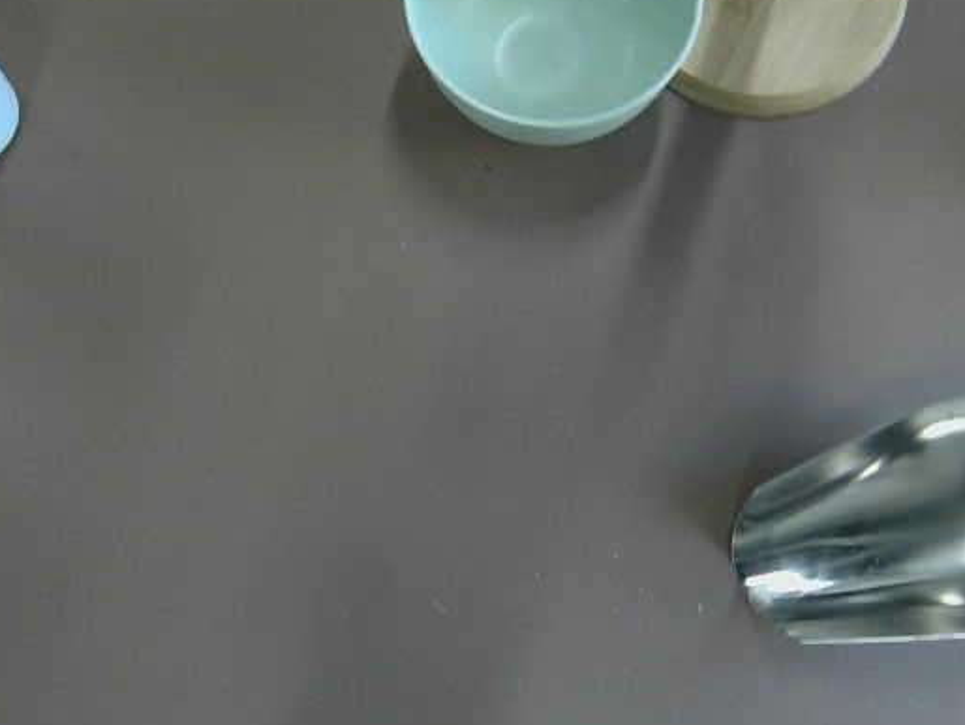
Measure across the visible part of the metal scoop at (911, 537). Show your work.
Physical span ≈ 9.6 cm
Edge pixels: (906, 417), (916, 640)
Span in the image = √((916 - 906)² + (640 - 417)²) = 223 px
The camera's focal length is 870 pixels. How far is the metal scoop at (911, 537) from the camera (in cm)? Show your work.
Distance = focal length · physical span / span in the image = 870 · 9.6 / 223 = 37.5 cm
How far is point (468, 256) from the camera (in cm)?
42.8
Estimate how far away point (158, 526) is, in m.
0.408
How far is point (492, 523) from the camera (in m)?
0.404
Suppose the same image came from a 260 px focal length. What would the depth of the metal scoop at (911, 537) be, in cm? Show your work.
Distance = focal length · physical span / span in the image = 260 · 9.6 / 223 = 11.2 cm
